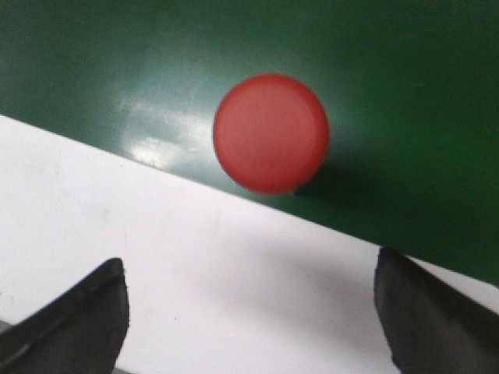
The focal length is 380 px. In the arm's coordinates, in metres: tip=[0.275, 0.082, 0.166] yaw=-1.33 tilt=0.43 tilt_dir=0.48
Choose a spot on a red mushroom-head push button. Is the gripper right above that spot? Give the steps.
Red mushroom-head push button: at (272, 132)
Spot straight below the gripper: (278, 237)
Gap right in the picture ≈ 0.008 m
Gap up in the picture ≈ 0.040 m
Picture right, in the arm's axes = (cos(yaw), sin(yaw)) = (cos(-1.33), sin(-1.33)) = (0.238, -0.971)
Picture up, in the arm's axes = (-sin(yaw), cos(yaw)) = (0.971, 0.238)
Move = gap right × picture right + gap up × picture up = 0.008 × (0.238, -0.971) + 0.040 × (0.971, 0.238) = (0.041, 0.002) m
Target = tip + move = (0.275, 0.082) + (0.041, 0.002) = (0.316, 0.084) m
Distance to move = √(0.041² + 0.002²) = 0.041 m
Lined up (within 0.02 m)? 0.041 ≥ 0.02, so no
